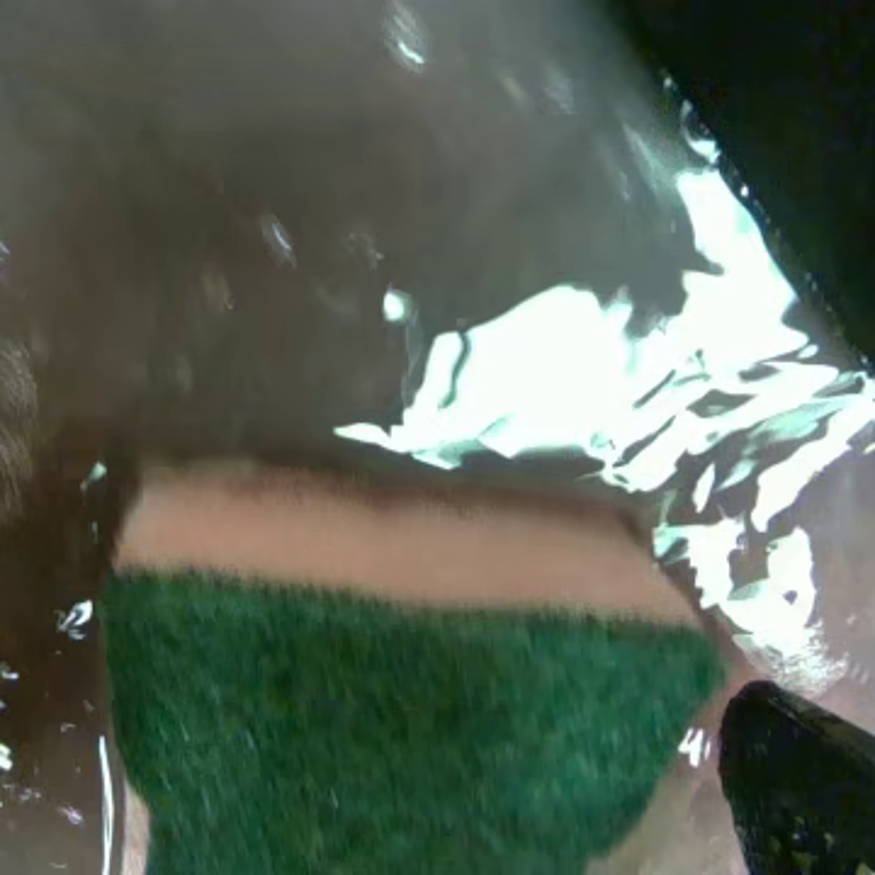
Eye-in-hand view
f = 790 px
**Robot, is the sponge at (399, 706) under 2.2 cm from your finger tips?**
yes

